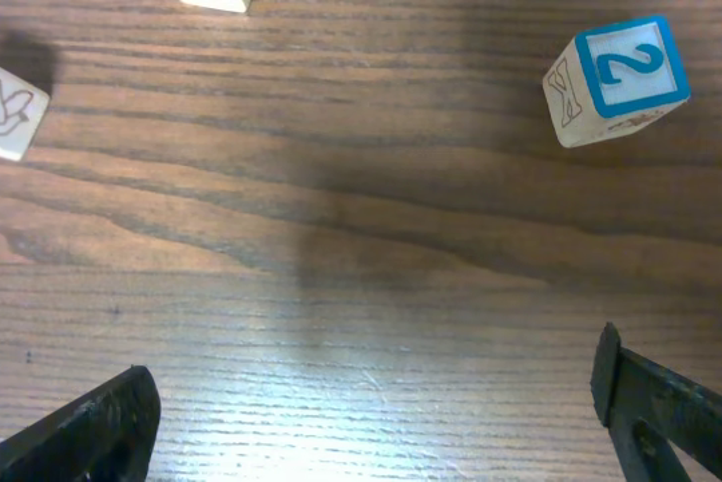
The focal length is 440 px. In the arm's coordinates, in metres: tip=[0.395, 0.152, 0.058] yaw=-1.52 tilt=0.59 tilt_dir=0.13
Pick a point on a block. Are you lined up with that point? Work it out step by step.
Block: at (615, 82)
Spot straight below the gripper: (375, 362)
Gap right in the image ~ 0.076 m
Gap up in the image ~ 0.089 m
Image right, in the arm's axes = (cos(yaw), sin(yaw)) = (cos(-1.52), sin(-1.52)) = (0.051, -0.999)
Image up, in the arm's axes = (-sin(yaw), cos(yaw)) = (0.999, 0.051)
Move = gap right * image right + gap up * image up = 0.076 * (0.051, -0.999) + 0.089 * (0.999, 0.051) = (0.093, -0.071) m
New position = tip + move = (0.395, 0.152) + (0.093, -0.071) = (0.488, 0.081) m
Length of the move = sqrt(0.093**2 + (-0.071)**2) = 0.117 m
Lined up (within 0.02 m)? 0.117 >= 0.02, so no
